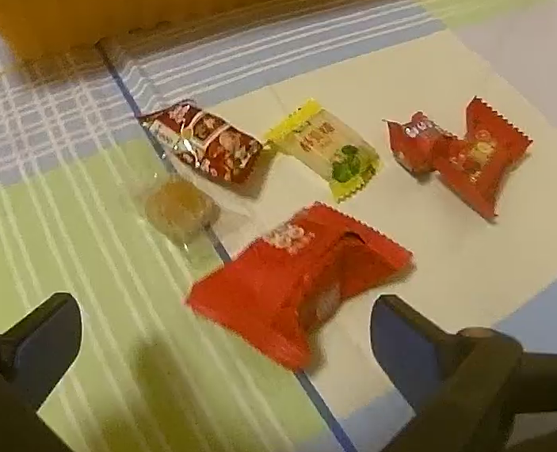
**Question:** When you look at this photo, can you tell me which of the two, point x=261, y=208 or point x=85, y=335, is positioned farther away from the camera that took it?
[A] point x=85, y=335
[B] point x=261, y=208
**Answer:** B

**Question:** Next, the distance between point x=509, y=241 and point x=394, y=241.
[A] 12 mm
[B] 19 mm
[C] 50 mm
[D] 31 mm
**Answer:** C

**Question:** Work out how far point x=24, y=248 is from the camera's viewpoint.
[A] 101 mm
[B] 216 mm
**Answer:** B

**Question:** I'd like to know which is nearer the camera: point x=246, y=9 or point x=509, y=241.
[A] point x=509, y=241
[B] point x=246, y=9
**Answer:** A

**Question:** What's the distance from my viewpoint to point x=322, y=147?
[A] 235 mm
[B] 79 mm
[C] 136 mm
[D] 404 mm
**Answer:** A

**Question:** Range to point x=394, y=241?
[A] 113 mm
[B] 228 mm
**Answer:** B

